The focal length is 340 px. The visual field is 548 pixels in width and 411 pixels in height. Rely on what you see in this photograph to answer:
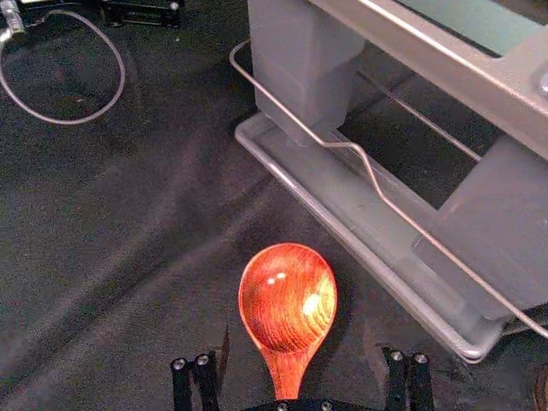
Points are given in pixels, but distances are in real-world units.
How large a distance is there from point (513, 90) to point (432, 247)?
3.95 inches

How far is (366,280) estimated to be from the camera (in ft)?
0.768

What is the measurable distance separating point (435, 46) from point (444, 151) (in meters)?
0.208

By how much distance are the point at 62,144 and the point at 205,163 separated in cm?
13.0

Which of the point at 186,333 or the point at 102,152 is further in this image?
the point at 102,152

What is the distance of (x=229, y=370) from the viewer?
0.210m

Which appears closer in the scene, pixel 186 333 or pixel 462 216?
pixel 462 216

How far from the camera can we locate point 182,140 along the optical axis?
0.295 metres

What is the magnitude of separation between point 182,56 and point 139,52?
0.156 feet

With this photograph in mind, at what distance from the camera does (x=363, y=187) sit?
0.855 ft

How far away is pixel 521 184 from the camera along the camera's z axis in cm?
12.1

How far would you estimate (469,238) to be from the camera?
15.7cm

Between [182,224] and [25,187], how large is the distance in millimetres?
138

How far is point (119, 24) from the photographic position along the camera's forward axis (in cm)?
24.3

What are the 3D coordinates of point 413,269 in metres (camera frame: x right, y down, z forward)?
(0.095, 0.043, 0.228)

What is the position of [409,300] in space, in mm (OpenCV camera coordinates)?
(87, 60, 214)

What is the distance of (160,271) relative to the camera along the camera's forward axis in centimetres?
23.9

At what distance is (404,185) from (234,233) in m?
0.136

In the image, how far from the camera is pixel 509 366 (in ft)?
0.683

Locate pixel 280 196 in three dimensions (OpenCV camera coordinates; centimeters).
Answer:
(0.5, -0.8, 26.7)

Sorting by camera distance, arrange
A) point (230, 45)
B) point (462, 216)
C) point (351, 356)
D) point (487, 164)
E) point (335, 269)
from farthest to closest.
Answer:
point (230, 45), point (335, 269), point (351, 356), point (462, 216), point (487, 164)

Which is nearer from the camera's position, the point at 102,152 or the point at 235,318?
the point at 235,318

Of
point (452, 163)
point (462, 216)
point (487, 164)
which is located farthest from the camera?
point (452, 163)
